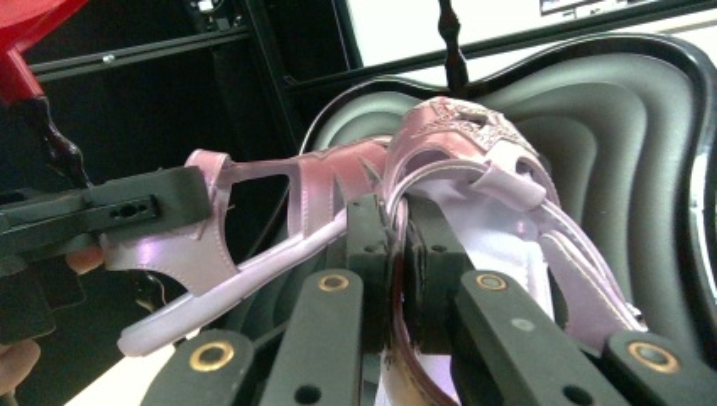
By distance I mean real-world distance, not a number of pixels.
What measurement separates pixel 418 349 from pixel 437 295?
0.53 inches

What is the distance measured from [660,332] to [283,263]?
0.158 meters

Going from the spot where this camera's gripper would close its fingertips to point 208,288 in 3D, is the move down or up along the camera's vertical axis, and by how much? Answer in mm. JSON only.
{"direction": "down", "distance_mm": 29}

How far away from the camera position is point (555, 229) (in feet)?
0.404

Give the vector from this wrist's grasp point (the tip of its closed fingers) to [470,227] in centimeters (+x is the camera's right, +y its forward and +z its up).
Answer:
(3.2, 2.0, 0.0)

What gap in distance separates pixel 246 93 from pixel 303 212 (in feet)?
4.139

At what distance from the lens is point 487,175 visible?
0.365ft

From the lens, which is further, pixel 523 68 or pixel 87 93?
pixel 87 93

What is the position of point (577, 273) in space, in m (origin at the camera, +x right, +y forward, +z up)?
(0.067, 0.110, -0.021)

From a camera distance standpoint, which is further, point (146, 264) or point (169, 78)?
point (169, 78)

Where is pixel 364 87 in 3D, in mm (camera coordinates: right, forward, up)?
(7, 342, 109)

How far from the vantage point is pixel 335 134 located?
0.327 meters

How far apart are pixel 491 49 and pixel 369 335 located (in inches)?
39.37

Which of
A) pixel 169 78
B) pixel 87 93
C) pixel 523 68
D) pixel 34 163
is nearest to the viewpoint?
pixel 523 68

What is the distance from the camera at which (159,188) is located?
0.141 m

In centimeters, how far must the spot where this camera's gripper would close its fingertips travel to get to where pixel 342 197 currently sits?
7.0

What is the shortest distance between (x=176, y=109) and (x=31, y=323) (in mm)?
1134

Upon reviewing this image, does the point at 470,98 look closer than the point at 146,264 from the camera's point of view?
No

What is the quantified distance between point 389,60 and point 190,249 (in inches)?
49.18

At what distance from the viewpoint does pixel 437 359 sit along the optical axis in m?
0.082

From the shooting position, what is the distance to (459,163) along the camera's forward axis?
0.368 ft

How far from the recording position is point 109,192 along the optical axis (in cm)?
13.6

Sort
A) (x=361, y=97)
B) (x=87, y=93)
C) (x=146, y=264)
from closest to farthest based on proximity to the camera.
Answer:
(x=146, y=264), (x=361, y=97), (x=87, y=93)

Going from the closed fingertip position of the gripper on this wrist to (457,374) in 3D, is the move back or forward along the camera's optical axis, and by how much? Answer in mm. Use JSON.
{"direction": "back", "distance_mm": 40}

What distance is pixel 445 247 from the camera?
0.080 metres

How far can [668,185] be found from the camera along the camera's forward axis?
0.560 feet

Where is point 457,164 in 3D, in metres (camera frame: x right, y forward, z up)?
(0.031, 0.112, 0.012)
